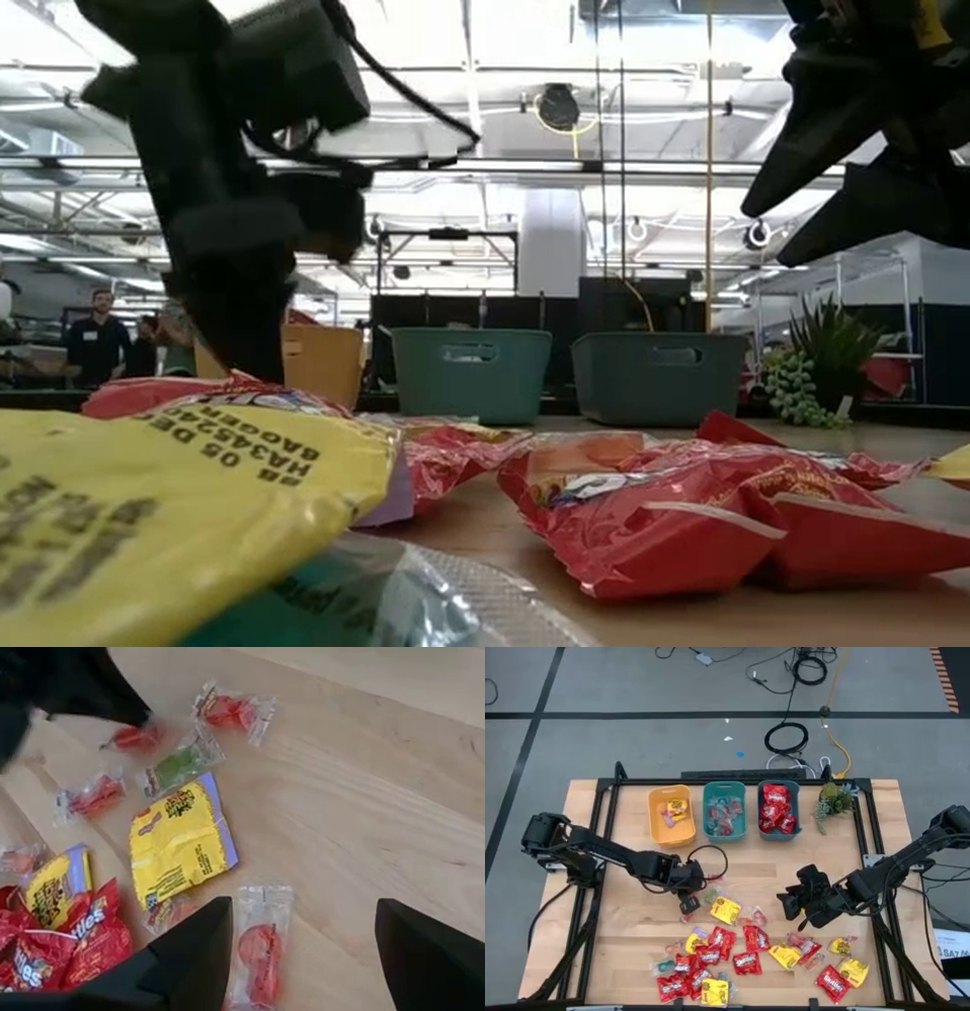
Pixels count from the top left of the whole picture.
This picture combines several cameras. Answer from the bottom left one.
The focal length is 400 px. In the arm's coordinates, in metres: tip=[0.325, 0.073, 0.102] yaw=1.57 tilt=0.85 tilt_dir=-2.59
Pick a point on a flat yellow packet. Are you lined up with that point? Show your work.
Flat yellow packet: at (181, 842)
Where the gripper would land if lowered vertically: (403, 942)
Gap right in the picture ≈ -0.137 m
Gap up in the picture ≈ 0.071 m
Picture right, in the arm's axes = (cos(yaw), sin(yaw)) = (cos(1.57), sin(1.57)) = (0.001, 1.000)
Picture up, in the arm's axes = (-sin(yaw), cos(yaw)) = (-1.000, 0.001)
Move = gap right · picture right + gap up · picture up = -0.137 · (0.001, 1.000) + 0.071 · (-1.000, 0.001) = (-0.071, -0.137) m
Target = tip + move = (0.325, 0.073) + (-0.071, -0.137) = (0.254, -0.064) m
Length of the move = √((-0.071)² + (-0.137)²) = 0.154 m
Lined up (within 0.02 m)? 0.154 ≥ 0.02, so no
